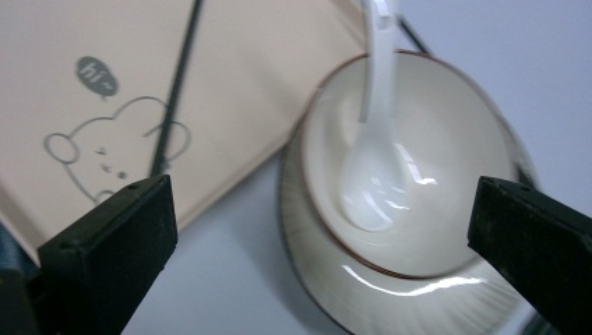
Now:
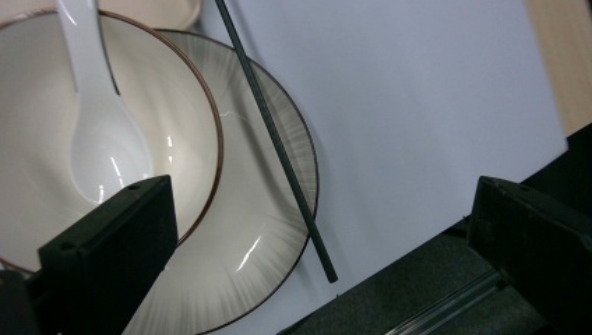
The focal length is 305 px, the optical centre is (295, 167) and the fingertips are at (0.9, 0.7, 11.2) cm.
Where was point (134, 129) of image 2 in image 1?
[395, 156]
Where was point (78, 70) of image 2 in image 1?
[371, 102]
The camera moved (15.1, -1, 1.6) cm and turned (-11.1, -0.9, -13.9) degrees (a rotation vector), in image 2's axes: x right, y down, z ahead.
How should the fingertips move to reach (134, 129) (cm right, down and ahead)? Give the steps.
Same point in image 1: (395, 156)
Lens distortion: small
Without the rotation = (395, 156) rotated by (11.1, 0.9, 13.9) degrees = (409, 122)
Disparity in x = 409 - 134 = 275 px
Pixels from centre = 409 - 295 = 114 px
Depth = (focal length * move right - pixels from centre * move ahead) / disparity = (305 * 15.1 - 114 * 1.6) / 275 = (4605.5 - 182.4) / 275 = 4423.1 / 275 = 16.1 cm
Right of the camera = (x - centre x) * depth / focal length = (134 - 295) * 16.1 / 305 = -8.5 cm
Down from the camera = (y - centre y) * depth / focal length = (129 - 167) * 16.1 / 305 = -2.0 cm
Offset = (right, down, depth) - fingertips = (-8.5, -2.0, 16.1) - (0.9, 0.7, 11.2) = (-9.4, -2.7, 4.9) cm
Between the fingers? no
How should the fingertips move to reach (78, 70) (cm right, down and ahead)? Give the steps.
Same point in image 1: (371, 102)
Lens distortion: small
Without the rotation = (371, 102) rotated by (11.1, 0.9, 13.9) degrees = (402, 60)
Disparity in x = 402 - 78 = 324 px
Pixels from centre = 402 - 295 = 107 px
Depth = (focal length * move right - pixels from centre * move ahead) / disparity = (305 * 15.1 - 107 * 1.6) / 324 = (4605.5 - 171.2) / 324 = 4434.3 / 324 = 13.7 cm
Right of the camera ≈ -9.9 cm
Down from the camera ≈ -4.4 cm
Offset = (right, down, depth) - fingertips = (-9.9, -4.4, 13.7) - (0.9, 0.7, 11.2) = (-10.8, -5.1, 2.5) cm
Between the fingers? no
